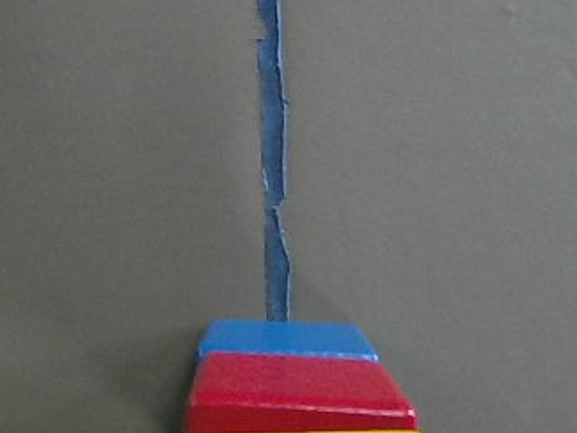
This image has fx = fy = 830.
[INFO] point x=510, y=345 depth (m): 0.28
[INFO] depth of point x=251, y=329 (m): 0.26
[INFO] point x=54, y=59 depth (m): 0.27
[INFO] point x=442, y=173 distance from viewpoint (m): 0.28
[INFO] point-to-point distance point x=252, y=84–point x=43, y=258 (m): 0.09
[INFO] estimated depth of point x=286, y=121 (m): 0.28
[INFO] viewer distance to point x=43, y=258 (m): 0.28
